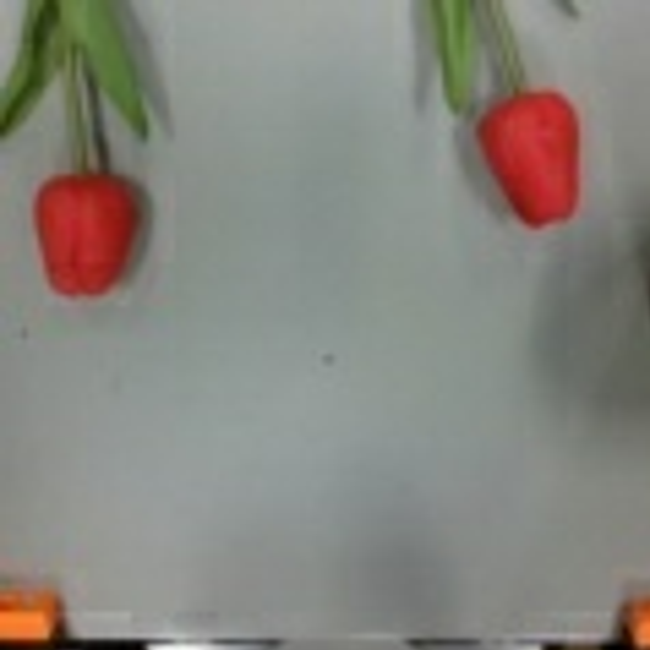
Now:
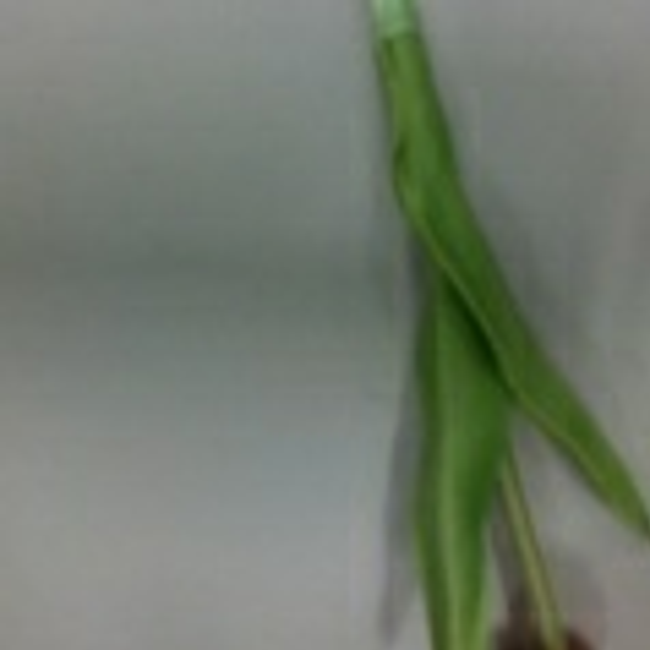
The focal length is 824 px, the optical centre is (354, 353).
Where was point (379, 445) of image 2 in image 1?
out of view
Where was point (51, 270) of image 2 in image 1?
out of view
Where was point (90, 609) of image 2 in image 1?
[243, 98]
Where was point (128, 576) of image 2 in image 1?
[263, 72]
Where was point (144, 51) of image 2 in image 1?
out of view
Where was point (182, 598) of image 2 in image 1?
[296, 87]
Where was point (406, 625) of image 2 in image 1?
[432, 101]
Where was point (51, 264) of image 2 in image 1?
out of view
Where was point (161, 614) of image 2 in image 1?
[284, 101]
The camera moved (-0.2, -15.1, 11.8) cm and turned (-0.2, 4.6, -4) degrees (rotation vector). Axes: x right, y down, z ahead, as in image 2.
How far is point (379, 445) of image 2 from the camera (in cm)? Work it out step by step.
Same point in image 1: out of view, so can't triangulate
Depth by eye ≈ 16.5 cm
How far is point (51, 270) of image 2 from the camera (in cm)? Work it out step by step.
Same point in image 1: out of view, so can't triangulate
Depth by eye ≈ 14.9 cm
